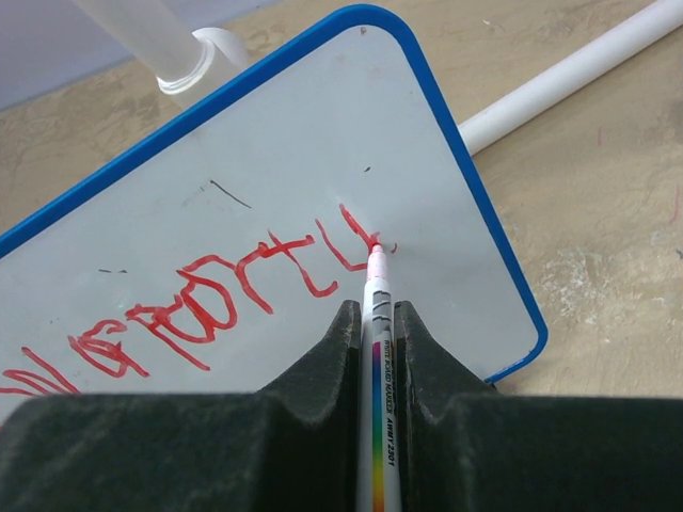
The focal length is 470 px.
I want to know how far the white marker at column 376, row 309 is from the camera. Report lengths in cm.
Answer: 14.8 centimeters
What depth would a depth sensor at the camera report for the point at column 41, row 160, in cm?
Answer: 60.6 centimeters
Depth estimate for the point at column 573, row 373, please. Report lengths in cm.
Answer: 26.6 centimeters
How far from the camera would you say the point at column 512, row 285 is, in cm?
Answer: 22.3 centimeters
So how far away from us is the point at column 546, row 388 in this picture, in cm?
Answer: 26.9 centimeters
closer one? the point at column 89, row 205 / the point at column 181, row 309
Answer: the point at column 89, row 205
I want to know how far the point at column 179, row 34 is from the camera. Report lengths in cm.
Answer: 20.8 centimeters
